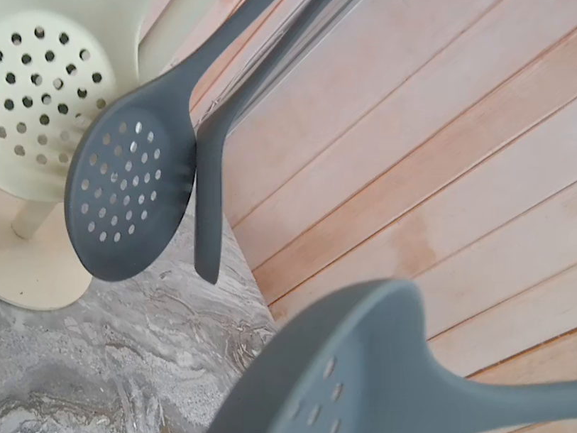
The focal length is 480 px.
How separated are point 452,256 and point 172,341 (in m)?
0.337

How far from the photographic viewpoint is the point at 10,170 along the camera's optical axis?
24.2cm

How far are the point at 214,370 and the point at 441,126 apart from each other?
367mm

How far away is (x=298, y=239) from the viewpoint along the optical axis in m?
0.679

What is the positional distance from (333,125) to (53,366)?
18.75 inches

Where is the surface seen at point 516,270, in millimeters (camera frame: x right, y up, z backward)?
(227, -59, -573)

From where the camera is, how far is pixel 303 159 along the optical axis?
687mm

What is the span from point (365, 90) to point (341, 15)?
3.76 inches

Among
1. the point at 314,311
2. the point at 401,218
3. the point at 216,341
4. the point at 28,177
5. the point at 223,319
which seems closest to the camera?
the point at 314,311

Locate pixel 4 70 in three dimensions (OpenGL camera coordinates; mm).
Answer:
(-147, 73, -235)

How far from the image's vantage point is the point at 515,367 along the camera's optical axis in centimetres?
55.9

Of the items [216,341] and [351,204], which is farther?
[351,204]

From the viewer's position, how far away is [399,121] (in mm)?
642

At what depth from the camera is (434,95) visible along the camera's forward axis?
24.81 inches

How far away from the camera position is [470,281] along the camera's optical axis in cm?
58.9

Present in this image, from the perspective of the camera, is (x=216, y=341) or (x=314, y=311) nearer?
(x=314, y=311)

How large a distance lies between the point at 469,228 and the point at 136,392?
1.340 ft

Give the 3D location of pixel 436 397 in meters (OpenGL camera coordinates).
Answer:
(0.037, -0.044, -0.130)

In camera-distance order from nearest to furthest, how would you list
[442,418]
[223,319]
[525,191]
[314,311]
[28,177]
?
[314,311] < [442,418] < [28,177] < [223,319] < [525,191]

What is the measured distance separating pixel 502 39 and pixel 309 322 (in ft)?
1.938

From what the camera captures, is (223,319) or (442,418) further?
(223,319)

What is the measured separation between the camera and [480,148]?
1.982 feet

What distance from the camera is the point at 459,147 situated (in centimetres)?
61.2
